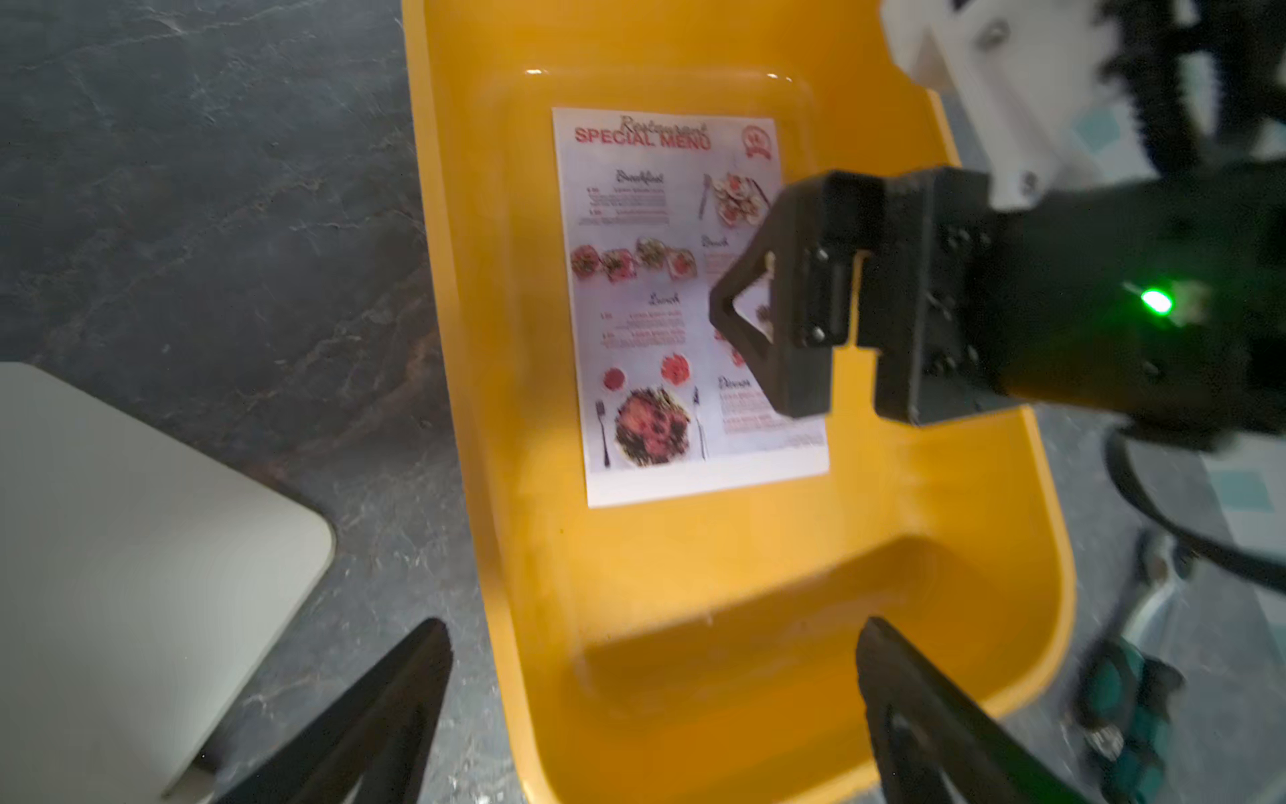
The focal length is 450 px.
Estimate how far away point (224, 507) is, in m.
0.19
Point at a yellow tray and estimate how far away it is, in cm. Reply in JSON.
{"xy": [676, 618], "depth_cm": 22.5}
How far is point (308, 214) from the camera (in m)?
0.22
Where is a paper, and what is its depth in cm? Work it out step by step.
Position in the image: (667, 185)
Edge pixels: (674, 116), (709, 490)
Span in pixels = √((709 - 674)² + (490 - 116)²) = 376 px
Physical span ≈ 20.7 cm
Depth = focal length · physical span / span in pixels = 450 · 20.7 / 376 = 24.8 cm
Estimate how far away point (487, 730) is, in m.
0.20
